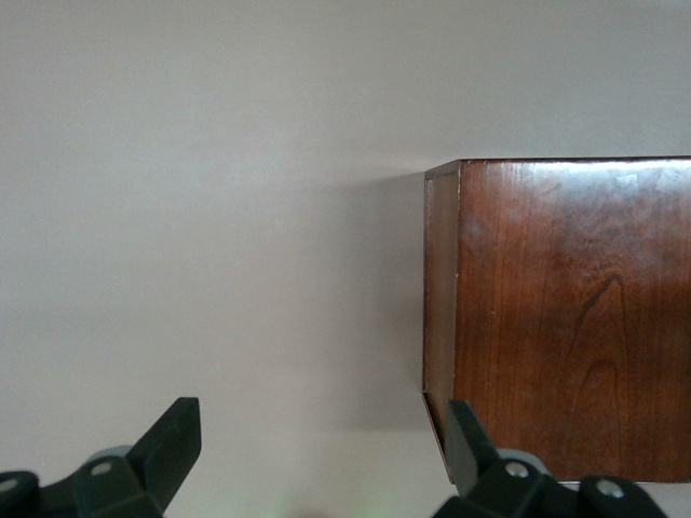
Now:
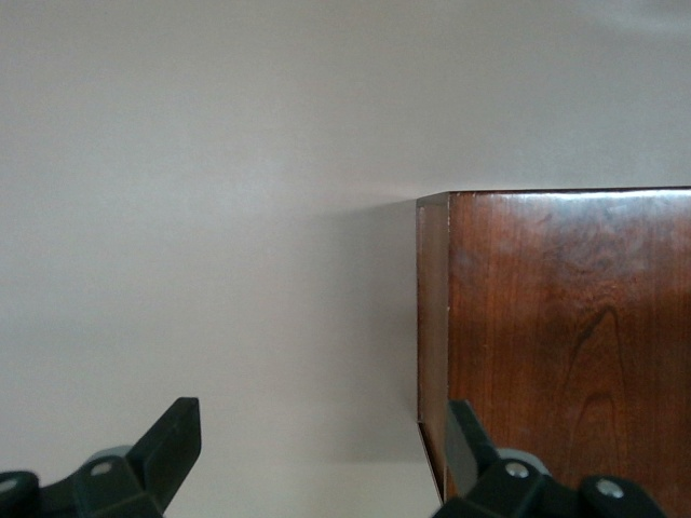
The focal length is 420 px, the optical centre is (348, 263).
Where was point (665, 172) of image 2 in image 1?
[676, 145]
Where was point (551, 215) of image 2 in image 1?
[560, 184]
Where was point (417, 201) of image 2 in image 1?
[425, 173]
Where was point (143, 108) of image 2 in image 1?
[151, 78]
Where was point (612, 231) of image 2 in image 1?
[621, 200]
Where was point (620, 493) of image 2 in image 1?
on the gripper
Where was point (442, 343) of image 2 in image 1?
[449, 311]
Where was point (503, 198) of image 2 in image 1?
[514, 166]
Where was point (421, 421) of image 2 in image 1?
[426, 391]
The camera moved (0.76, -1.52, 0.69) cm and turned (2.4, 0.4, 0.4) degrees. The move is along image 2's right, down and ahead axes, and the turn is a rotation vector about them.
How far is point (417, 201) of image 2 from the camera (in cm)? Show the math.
In image 1: (425, 173)
Lens distortion: small
Without the rotation = (425, 173) rotated by (-2.4, -0.4, -0.4) degrees = (421, 191)
Shift in y = 191 - 201 = -10 px
Pixels from centre = 191 - 263 = -72 px
Depth = (focal length * move down - pixels from centre * move ahead) / shift = (420 * (-1.52) - (-72) * 0.69) / (-10) = (-638.4 - (-49.68)) / (-10) = -588.72 / (-10) = 58.9 cm
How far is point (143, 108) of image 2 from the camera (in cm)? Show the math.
In image 1: (151, 78)
Lens distortion: small
Without the rotation = (151, 78) rotated by (-2.4, -0.4, -0.4) degrees = (150, 99)
Shift in y = 99 - 108 = -9 px, too small to triangulate
Estimated depth: about 59.5 cm
